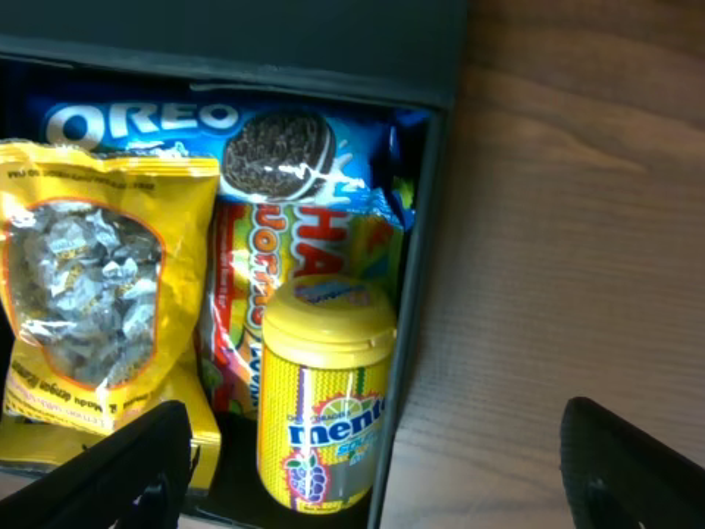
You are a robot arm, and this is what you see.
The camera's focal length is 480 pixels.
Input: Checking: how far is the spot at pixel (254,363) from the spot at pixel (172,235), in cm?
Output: 7.8 cm
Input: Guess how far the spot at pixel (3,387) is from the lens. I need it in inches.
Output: 9.3 in
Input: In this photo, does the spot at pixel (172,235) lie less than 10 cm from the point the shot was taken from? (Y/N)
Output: N
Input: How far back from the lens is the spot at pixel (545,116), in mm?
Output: 202 mm
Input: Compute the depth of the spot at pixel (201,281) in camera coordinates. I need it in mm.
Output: 216 mm
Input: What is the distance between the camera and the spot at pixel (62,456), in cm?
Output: 22.5 cm
